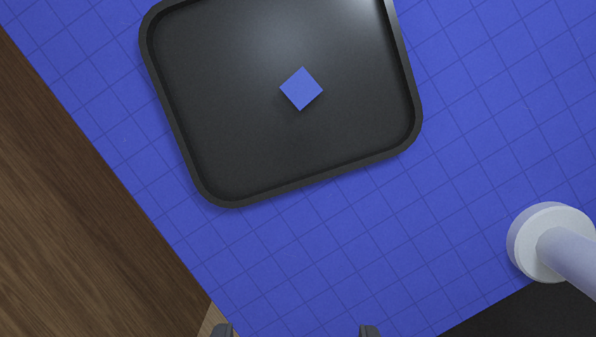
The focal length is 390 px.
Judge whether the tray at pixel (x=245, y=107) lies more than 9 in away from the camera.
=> yes
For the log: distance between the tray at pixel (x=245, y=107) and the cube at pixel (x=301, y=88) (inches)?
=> roughly 2.7 in
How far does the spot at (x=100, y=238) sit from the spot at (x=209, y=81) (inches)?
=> roughly 22.8 in
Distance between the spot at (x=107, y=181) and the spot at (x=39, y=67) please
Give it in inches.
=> roughly 24.1 in
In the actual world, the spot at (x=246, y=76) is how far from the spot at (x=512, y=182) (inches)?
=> roughly 12.3 in
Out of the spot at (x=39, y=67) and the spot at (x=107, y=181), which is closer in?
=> the spot at (x=39, y=67)
